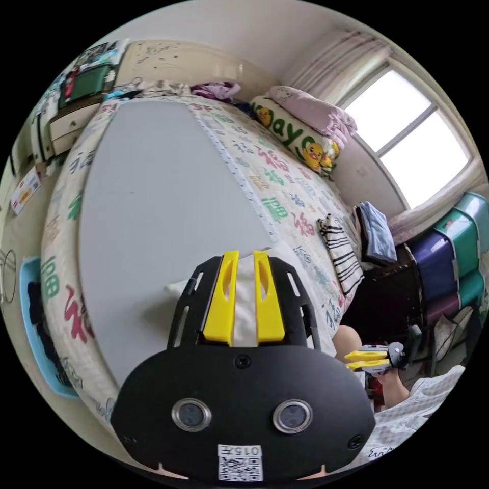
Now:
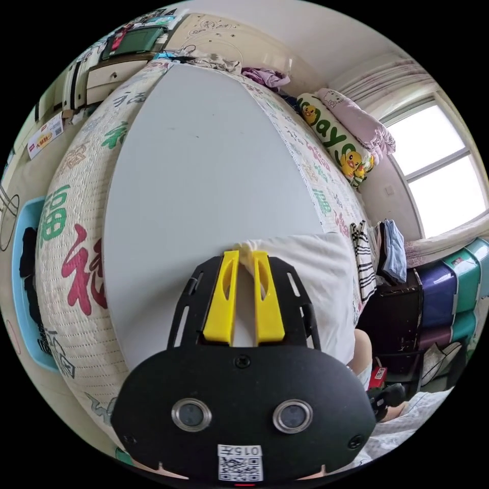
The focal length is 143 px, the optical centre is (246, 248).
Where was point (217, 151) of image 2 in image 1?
[149, 202]
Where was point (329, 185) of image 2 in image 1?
[286, 187]
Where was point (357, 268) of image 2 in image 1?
[332, 263]
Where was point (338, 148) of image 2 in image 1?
[297, 144]
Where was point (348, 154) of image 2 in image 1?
[308, 147]
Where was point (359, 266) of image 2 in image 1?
[333, 260]
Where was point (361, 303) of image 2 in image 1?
[344, 297]
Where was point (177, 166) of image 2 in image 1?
[117, 230]
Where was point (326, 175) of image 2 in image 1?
[282, 178]
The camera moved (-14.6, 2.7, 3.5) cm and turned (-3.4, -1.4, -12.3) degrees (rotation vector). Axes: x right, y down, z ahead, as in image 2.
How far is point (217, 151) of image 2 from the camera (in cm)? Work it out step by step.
Match in image 1: (149, 202)
Lens distortion: too large to triangulate
Estimated depth ≈ 27.0 cm
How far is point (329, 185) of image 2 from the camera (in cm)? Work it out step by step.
Match in image 1: (286, 187)
Lens distortion: too large to triangulate
Estimated depth ≈ 64.4 cm
